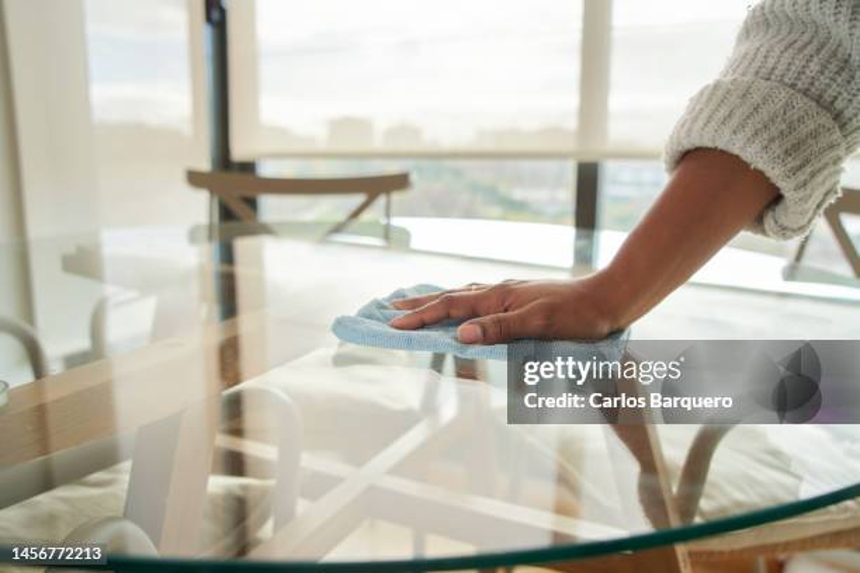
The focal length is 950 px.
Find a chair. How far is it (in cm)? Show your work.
Position in the image: (300, 187)
Opposite edges: (190, 184), (404, 190)
Size in the image = √((404 − 190)² + (190 − 184)²) = 214 px
Actual size ≈ 40.7 cm
Depth = focal length × actual size / size in the image = 950 × 40.7 / 214 = 180.7 cm
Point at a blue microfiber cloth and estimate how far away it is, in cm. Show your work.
Position in the image: (444, 333)
Opposite edges: (335, 322), (621, 350)
Size in the image = √((621 − 335)² + (350 − 322)²) = 287 px
Actual size ≈ 24.5 cm
Depth = focal length × actual size / size in the image = 950 × 24.5 / 287 = 81.1 cm
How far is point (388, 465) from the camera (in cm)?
64.8
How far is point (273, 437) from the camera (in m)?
0.680
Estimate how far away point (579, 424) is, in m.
0.688
